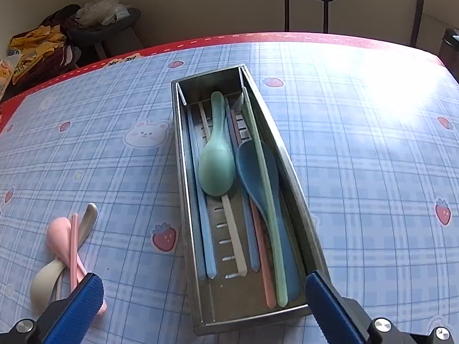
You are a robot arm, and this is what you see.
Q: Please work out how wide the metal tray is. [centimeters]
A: 9.7 cm
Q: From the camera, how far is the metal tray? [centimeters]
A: 19.5 cm
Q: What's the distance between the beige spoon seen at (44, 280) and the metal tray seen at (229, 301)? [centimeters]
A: 20.2 cm
